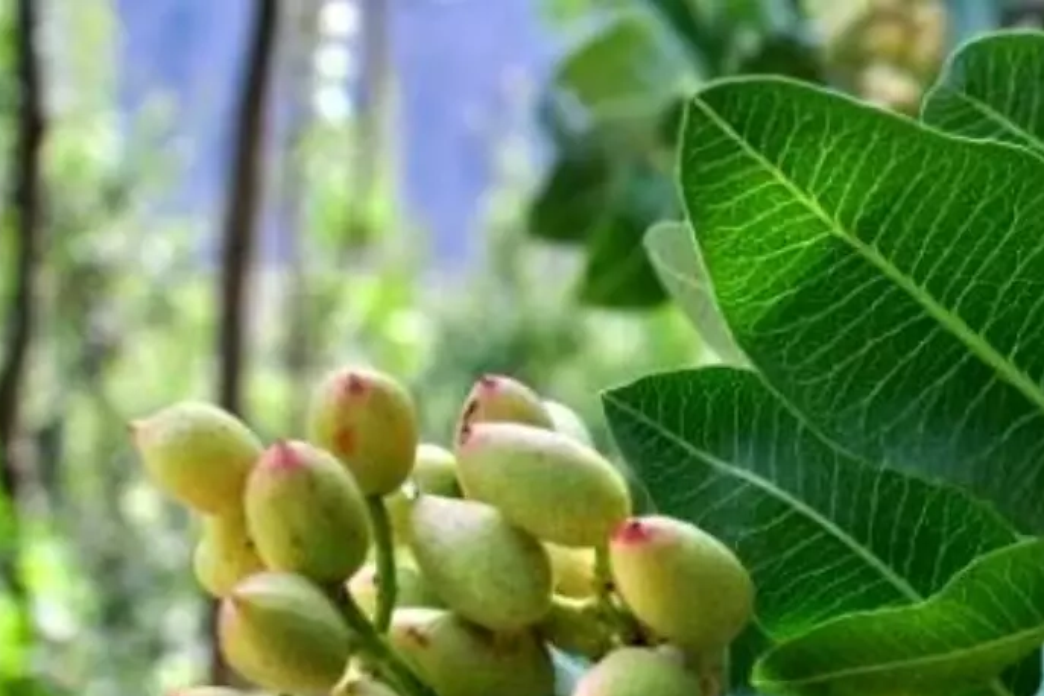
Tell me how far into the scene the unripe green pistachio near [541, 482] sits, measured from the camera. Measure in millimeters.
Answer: It's roughly 445 mm from the lens.
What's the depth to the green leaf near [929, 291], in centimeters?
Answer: The depth is 44.7 cm.
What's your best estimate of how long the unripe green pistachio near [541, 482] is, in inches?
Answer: That's around 0.9 in.
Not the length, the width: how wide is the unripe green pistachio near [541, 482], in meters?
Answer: It's about 0.012 m across.
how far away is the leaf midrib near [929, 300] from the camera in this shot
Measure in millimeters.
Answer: The depth is 448 mm.
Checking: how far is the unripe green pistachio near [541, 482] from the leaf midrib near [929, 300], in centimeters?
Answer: Just about 5.1 cm.
